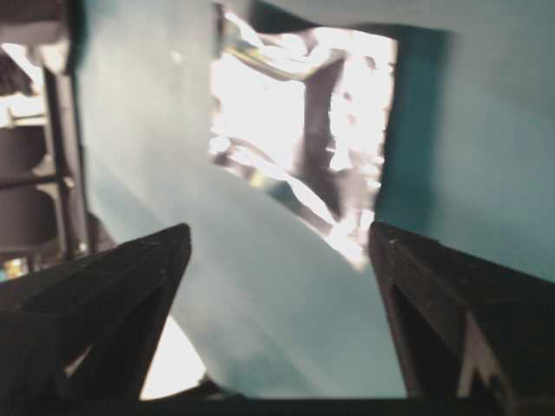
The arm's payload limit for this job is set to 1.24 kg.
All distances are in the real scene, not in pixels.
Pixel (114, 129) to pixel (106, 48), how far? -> 95mm
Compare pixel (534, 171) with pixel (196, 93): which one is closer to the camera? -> pixel (534, 171)
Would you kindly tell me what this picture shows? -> A blurry view past two dark gripper fingers shows a shiny, crinkled silvery packet lying on a blue-green surface, with dark objects off to the left.
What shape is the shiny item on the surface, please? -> Roughly rectangular
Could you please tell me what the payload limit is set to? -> 1.24 kg
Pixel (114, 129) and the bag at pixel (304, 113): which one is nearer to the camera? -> the bag at pixel (304, 113)
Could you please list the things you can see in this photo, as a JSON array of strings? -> ["shiny silvery packet", "blue-green surface", "two dark gripper fingers", "dark objects at the left edge"]
